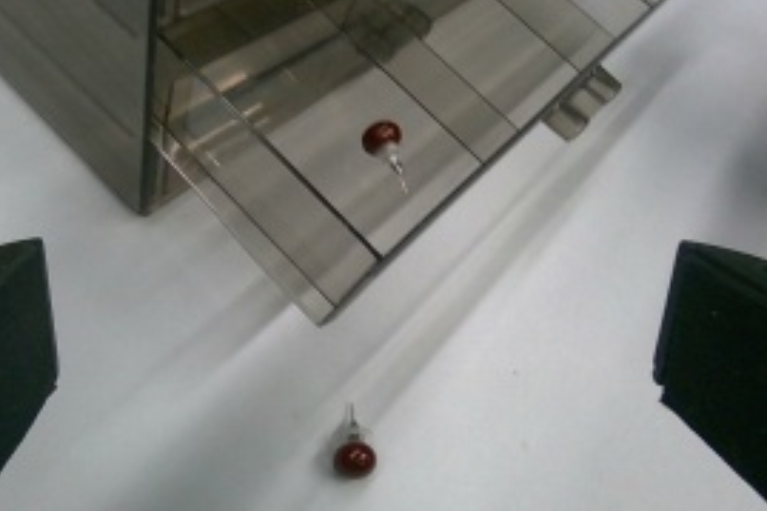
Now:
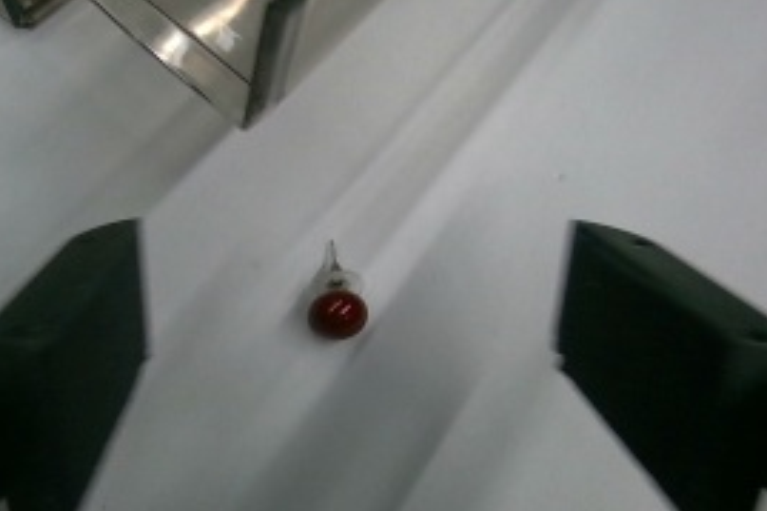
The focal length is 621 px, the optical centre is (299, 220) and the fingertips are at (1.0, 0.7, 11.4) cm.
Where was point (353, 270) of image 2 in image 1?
[366, 426]
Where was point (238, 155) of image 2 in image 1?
[287, 330]
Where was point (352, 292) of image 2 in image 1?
[366, 444]
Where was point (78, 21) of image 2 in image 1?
[184, 213]
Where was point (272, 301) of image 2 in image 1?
[305, 445]
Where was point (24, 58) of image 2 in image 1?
[137, 238]
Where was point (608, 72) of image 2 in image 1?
[550, 297]
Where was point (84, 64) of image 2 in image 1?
[183, 246]
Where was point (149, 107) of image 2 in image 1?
[227, 285]
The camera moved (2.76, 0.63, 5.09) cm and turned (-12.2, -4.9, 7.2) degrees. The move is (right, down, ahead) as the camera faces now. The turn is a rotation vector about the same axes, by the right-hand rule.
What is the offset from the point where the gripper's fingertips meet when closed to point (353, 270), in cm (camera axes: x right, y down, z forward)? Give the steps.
In image 1: (366, 426)
Lens distortion: small
Without the rotation = (366, 426) rotated by (12.2, 4.9, -7.2) degrees = (433, 276)
Parallax in x = 433 - 353 = 80 px
Pixels from centre = 433 - 299 = 134 px
Depth = (focal length * move right - pixels from centre * move ahead) / parallax = (621 * 2.76 - 134 * 5.09) / 80 = (1713.96 - 682.06) / 80 = 1031.9 / 80 = 12.9 cm
Right of the camera = (x - centre x) * depth / focal length = (353 - 299) * 12.9 / 621 = 1.1 cm
Down from the camera = (y - centre y) * depth / focal length = (270 - 220) * 12.9 / 621 = 1.0 cm
Offset = (right, down, depth) - fingertips = (1.1, 1.0, 12.9) - (1.0, 0.7, 11.4) = (0.1, 0.3, 1.5) cm
Between the fingers? maybe
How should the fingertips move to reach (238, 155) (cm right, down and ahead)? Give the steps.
In image 1: (287, 330)
Lens distortion: small
Without the rotation = (287, 330) rotated by (12.2, 4.9, -7.2) degrees = (345, 194)
Parallax in x = 345 - 238 = 107 px
Pixels from centre = 345 - 299 = 46 px
Depth = (focal length * move right - pixels from centre * move ahead) / parallax = (621 * 2.76 - 46 * 5.09) / 107 = (1713.96 - 234.14) / 107 = 1479.82 / 107 = 13.8 cm
Right of the camera = (x - centre x) * depth / focal length = (238 - 299) * 13.8 / 621 = -1.4 cm
Down from the camera = (y - centre y) * depth / focal length = (155 - 220) * 13.8 / 621 = -1.4 cm
Offset = (right, down, depth) - fingertips = (-1.4, -1.4, 13.8) - (1.0, 0.7, 11.4) = (-2.4, -2.1, 2.4) cm
Between the fingers? no
